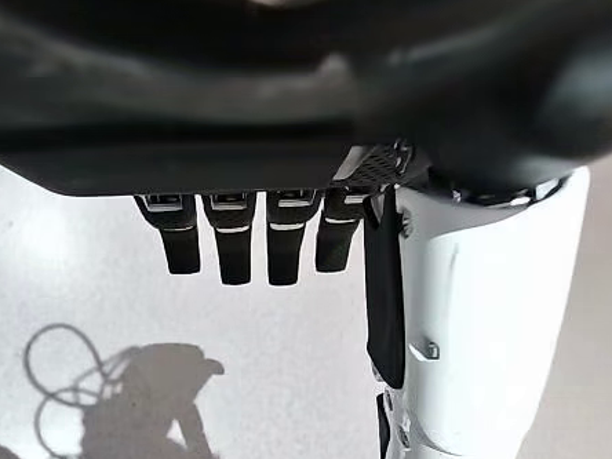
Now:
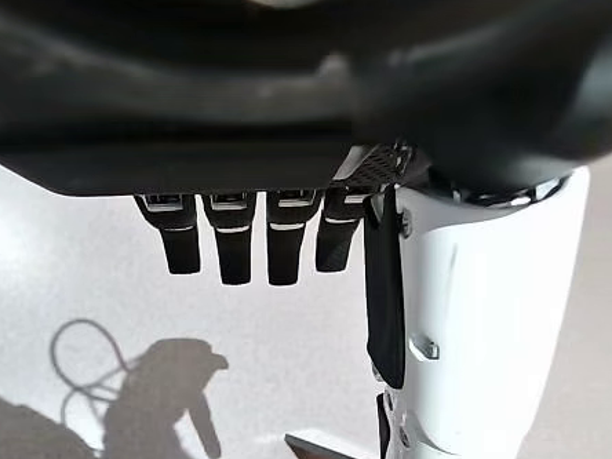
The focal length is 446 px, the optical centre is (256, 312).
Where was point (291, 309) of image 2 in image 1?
[335, 369]
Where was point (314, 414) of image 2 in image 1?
out of view
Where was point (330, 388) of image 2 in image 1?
out of view
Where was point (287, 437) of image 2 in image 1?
out of view
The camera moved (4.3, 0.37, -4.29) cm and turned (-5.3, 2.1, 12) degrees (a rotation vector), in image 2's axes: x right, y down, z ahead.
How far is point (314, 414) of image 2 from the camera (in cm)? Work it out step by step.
Match in image 1: out of view, so can't triangulate
Depth by eye: about 63.9 cm
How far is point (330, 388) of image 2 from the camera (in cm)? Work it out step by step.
Match in image 1: out of view, so can't triangulate
Depth by eye: about 65.9 cm
